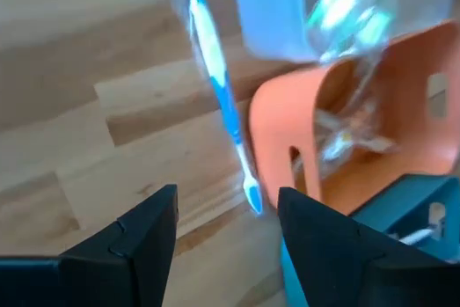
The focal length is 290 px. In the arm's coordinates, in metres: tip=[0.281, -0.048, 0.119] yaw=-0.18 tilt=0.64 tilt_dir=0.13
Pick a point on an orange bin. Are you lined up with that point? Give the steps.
Orange bin: pixel (426, 53)
Spot straight below the gripper: (123, 157)
Offset right in the picture ≈ 0.264 m
Offset up in the picture ≈ 0.083 m
Picture right, in the arm's axes = (cos(yaw), sin(yaw)) = (cos(-0.18), sin(-0.18)) = (0.984, -0.179)
Picture up, in the arm's axes = (-sin(yaw), cos(yaw)) = (0.179, 0.984)
Move = offset right · picture right + offset up · picture up = 0.264 · (0.984, -0.179) + 0.083 · (0.179, 0.984) = (0.275, 0.034) m
New position = tip + move = (0.281, -0.048) + (0.275, 0.034) = (0.556, -0.014) m
Distance to move = √(0.275² + 0.034²) = 0.277 m
Lined up (within 0.02 m)? 0.277 ≥ 0.02, so no
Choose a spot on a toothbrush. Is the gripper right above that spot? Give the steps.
Toothbrush: pixel (201, 22)
Spot straight below the gripper: (123, 157)
Offset right in the picture ≈ 0.058 m
Offset up in the picture ≈ 0.095 m
Picture right, in the arm's axes = (cos(yaw), sin(yaw)) = (cos(-0.18), sin(-0.18)) = (0.984, -0.179)
Picture up, in the arm's axes = (-sin(yaw), cos(yaw)) = (0.179, 0.984)
Move = offset right · picture right + offset up · picture up = 0.058 · (0.984, -0.179) + 0.095 · (0.179, 0.984) = (0.074, 0.083) m
New position = tip + move = (0.281, -0.048) + (0.074, 0.083) = (0.355, 0.035) m
Distance to move = √(0.074² + 0.083²) = 0.111 m
Lined up (within 0.02 m)? 0.111 ≥ 0.02, so no
